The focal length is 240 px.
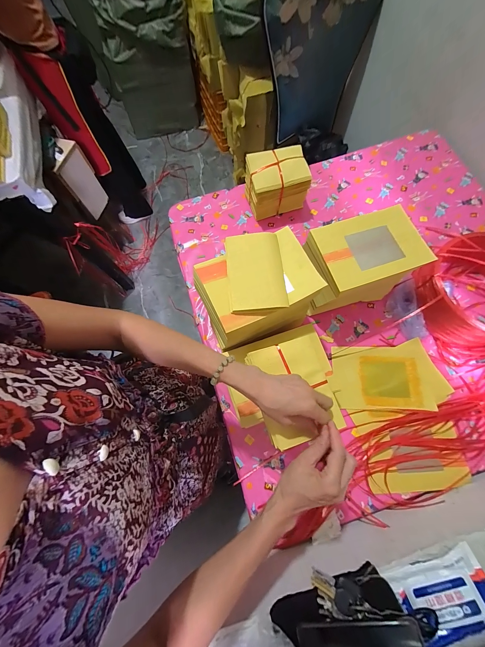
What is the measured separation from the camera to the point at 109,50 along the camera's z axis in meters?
1.483

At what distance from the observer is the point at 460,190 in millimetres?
766

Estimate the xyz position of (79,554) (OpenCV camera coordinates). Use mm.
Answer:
(-116, 165, 174)

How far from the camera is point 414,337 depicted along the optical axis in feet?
2.057

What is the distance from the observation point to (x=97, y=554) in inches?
7.11

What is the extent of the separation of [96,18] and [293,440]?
91.67 inches

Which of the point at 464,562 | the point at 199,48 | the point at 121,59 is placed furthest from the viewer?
the point at 121,59

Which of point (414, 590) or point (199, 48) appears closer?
point (414, 590)

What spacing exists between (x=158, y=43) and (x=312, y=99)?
1.050 m

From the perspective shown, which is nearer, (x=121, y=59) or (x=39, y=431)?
(x=39, y=431)

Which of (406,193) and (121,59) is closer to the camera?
(406,193)

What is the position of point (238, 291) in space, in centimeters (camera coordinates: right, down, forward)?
(-0.7, -6.3, 48.5)

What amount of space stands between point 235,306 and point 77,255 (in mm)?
1229

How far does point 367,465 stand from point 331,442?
324 mm

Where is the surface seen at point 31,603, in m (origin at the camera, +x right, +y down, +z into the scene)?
(-0.127, 0.169, 0.147)

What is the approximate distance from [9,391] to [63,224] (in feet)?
5.189

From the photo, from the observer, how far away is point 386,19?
127.5 centimetres

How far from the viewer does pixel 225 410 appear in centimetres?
61.6

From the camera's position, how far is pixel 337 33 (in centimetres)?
91.3

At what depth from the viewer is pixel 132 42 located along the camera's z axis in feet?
4.724

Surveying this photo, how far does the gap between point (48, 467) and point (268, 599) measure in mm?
466

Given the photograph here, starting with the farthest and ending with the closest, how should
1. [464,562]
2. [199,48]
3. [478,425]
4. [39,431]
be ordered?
[199,48], [478,425], [464,562], [39,431]

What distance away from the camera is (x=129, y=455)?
0.841 feet
